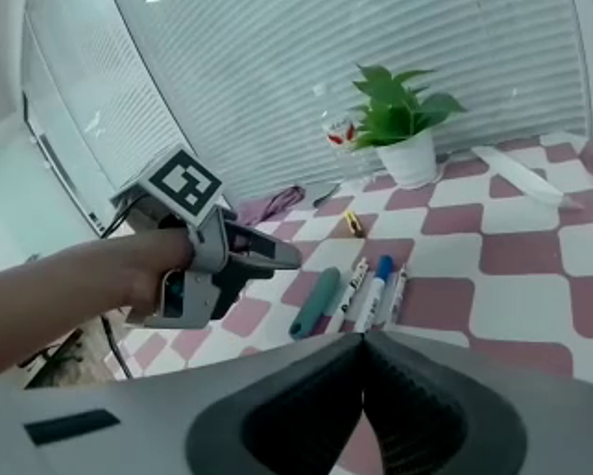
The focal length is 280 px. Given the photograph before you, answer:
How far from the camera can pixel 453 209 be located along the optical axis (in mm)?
352

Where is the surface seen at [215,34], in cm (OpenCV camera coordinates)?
(-23.8, -51.2, 62.0)

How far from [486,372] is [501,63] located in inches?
20.51

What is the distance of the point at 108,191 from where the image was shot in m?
1.797

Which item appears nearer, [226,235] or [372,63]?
[226,235]

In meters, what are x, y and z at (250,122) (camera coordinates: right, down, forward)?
(-0.140, -0.318, 0.759)

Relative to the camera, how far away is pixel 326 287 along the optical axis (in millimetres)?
358

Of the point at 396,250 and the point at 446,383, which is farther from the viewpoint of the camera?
the point at 396,250

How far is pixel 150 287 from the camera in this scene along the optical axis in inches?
9.20

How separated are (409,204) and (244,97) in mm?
542

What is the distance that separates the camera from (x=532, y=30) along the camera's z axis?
0.266 metres

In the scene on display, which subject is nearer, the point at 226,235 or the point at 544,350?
the point at 544,350

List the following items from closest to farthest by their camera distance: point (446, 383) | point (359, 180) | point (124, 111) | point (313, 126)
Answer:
point (446, 383), point (359, 180), point (313, 126), point (124, 111)

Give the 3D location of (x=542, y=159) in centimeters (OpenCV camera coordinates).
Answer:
(36.9, -10.9, 30.6)

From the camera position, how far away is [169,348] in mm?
472

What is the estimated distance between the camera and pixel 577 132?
0.312 m

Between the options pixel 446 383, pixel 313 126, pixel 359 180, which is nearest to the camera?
pixel 446 383

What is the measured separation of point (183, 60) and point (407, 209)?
0.780 metres

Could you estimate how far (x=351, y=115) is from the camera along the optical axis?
1.738 ft

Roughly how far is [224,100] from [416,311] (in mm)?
756

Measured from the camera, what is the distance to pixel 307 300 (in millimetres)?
353

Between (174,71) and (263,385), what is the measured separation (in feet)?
3.217

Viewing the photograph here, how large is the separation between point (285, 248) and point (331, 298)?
8.9 centimetres
